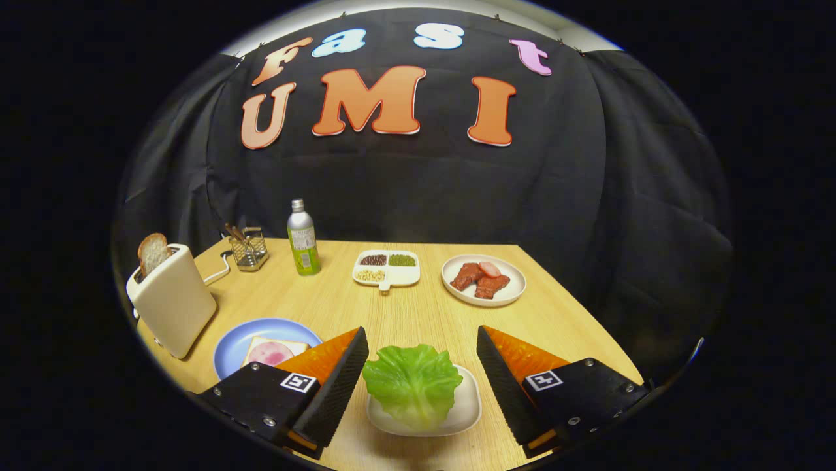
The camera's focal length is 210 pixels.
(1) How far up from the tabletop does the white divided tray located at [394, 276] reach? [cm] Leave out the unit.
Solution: 1.9
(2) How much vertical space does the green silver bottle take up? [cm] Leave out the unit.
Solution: 19.3
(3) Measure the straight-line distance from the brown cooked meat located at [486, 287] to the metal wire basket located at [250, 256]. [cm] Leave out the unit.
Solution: 60.5
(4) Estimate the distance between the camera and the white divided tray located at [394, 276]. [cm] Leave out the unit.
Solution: 47.2
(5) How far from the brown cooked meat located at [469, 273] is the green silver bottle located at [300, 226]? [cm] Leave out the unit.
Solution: 39.4
